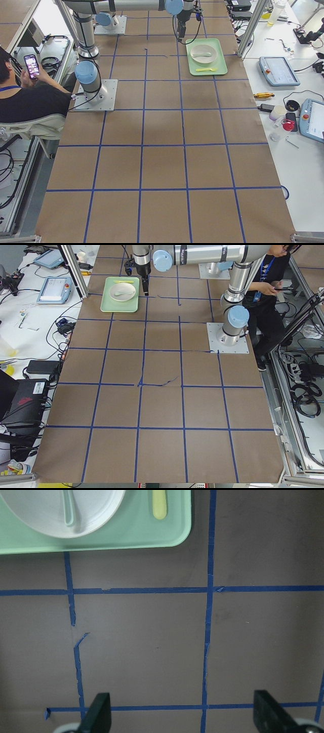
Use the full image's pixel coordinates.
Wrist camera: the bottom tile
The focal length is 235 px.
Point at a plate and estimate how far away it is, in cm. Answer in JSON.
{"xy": [96, 510], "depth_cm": 36.9}
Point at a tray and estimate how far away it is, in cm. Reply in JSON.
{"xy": [126, 541], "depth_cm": 38.7}
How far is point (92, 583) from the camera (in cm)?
40.5
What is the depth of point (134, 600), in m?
0.41
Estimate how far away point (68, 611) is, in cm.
41.6
